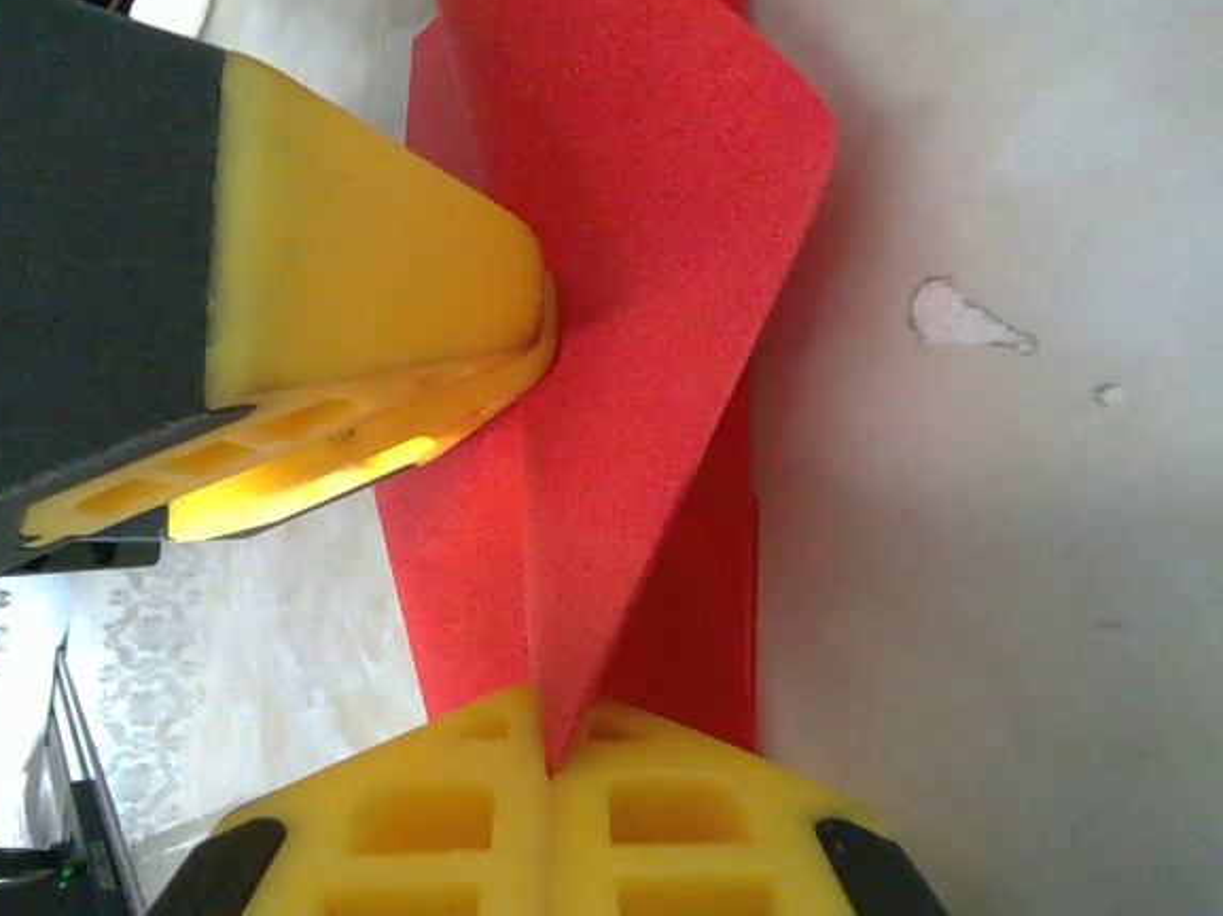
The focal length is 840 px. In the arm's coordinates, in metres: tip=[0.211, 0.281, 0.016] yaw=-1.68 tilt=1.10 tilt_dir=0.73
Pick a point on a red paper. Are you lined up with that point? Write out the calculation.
Red paper: pixel (628, 172)
Spot straight below the gripper: (639, 719)
Gap right in the picture ~ 0.011 m
Gap up in the picture ~ 0.064 m
Picture right, in the arm's axes = (cos(yaw), sin(yaw)) = (cos(-1.68), sin(-1.68)) = (-0.109, -0.994)
Picture up, in the arm's axes = (-sin(yaw), cos(yaw)) = (0.994, -0.109)
Move = gap right * picture right + gap up * picture up = 0.011 * (-0.109, -0.994) + 0.064 * (0.994, -0.109) = (0.062, -0.018) m
Goal = tip + move = (0.211, 0.281) + (0.062, -0.018) = (0.273, 0.263) m
Distance to move = sqrt(0.062**2 + (-0.018)**2) = 0.065 m
Lined up (within 0.02 m)? 0.065 >= 0.02, so no
